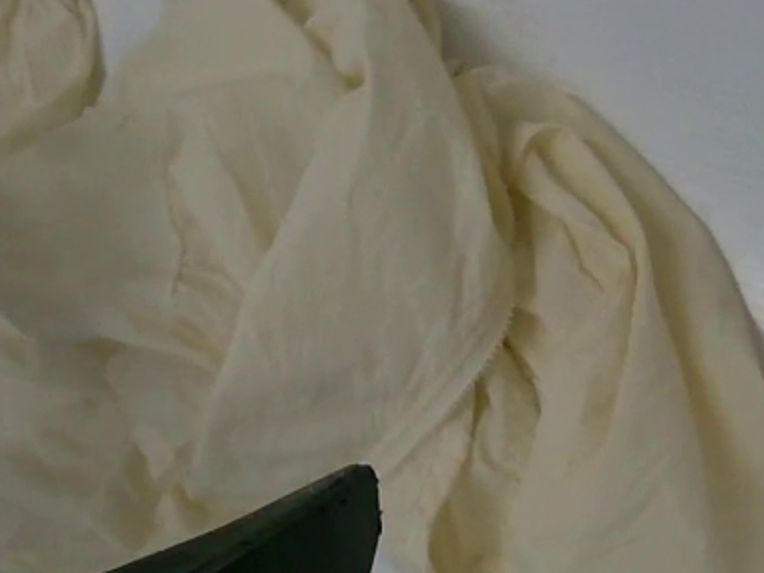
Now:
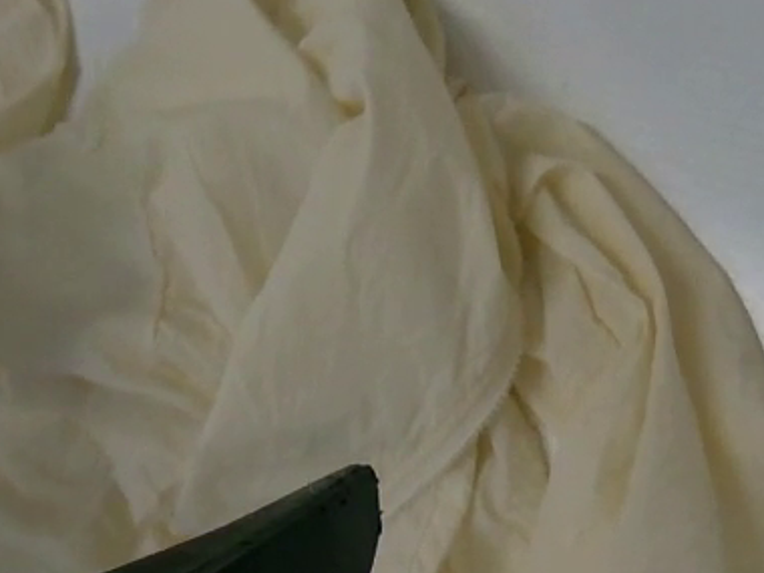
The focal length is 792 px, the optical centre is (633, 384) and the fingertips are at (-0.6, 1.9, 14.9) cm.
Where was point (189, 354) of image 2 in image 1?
[205, 312]
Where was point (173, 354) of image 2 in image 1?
[190, 313]
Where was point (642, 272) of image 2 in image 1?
[625, 224]
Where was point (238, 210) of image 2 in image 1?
[250, 177]
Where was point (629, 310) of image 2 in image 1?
[612, 257]
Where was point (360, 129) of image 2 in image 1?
[361, 97]
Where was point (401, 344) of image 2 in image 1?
[401, 293]
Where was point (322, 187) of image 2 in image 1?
[326, 149]
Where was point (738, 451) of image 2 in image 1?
[717, 382]
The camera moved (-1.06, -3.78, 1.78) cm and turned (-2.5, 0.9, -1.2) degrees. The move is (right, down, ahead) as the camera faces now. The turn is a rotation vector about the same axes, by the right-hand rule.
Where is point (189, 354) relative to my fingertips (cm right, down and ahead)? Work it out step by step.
Match in image 1: (205, 312)
Lens distortion: small
Without the rotation = (205, 312) rotated by (2.5, -0.9, 1.2) degrees = (188, 267)
Disparity in y = 267 - 354 = -87 px
Pixels from centre = 267 - 384 = -117 px
Depth = (focal length · move down - pixels from centre · move ahead) / disparity = (792 · (-3.78) - (-117) · 1.78) / (-87) = (-2993.76 - (-208.26)) / (-87) = -2785.5 / (-87) = 32.0 cm
Right of the camera ≈ -18.1 cm
Down from the camera ≈ -1.2 cm
Offset = (right, down, depth) - fingertips = (-18.1, -1.2, 32.0) - (-0.6, 1.9, 14.9) = (-17.5, -3.1, 17.1) cm
Is that point where the fingertips would close? no
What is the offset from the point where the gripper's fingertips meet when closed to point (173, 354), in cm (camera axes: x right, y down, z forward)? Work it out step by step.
Match in image 1: (190, 313)
Lens distortion: small
Without the rotation = (190, 313) rotated by (2.5, -0.9, 1.2) degrees = (173, 268)
Disparity in y = 268 - 354 = -86 px
Pixels from centre = 268 - 384 = -116 px
Depth = (focal length · move down - pixels from centre · move ahead) / disparity = (792 · (-3.78) - (-116) · 1.78) / (-86) = (-2993.76 - (-206.48)) / (-86) = -2787.28 / (-86) = 32.4 cm
Right of the camera ≈ -19.1 cm
Down from the camera ≈ -1.2 cm
Offset = (right, down, depth) - fingertips = (-19.1, -1.2, 32.4) - (-0.6, 1.9, 14.9) = (-18.5, -3.1, 17.5) cm
Is that point where the fingertips would close? no
